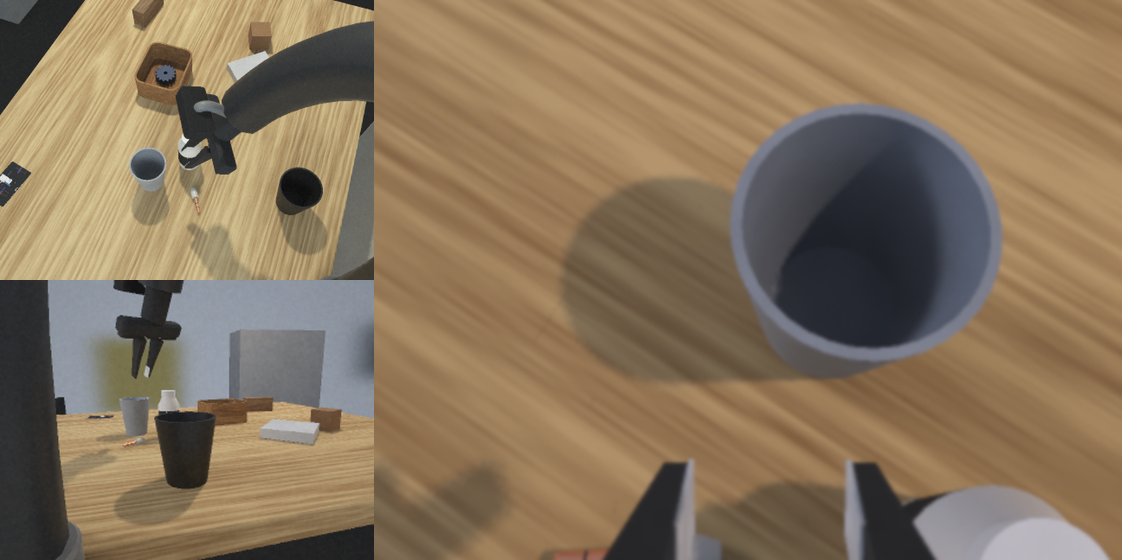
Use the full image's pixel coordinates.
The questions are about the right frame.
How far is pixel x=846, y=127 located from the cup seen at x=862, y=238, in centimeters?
6.4 centimeters
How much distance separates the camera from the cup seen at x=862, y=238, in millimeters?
285 millimeters
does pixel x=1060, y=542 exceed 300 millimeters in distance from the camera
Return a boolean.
false
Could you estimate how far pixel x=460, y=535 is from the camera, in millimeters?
271 millimeters
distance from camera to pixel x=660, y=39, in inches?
12.7 inches
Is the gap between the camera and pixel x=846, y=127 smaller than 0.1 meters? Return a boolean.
false
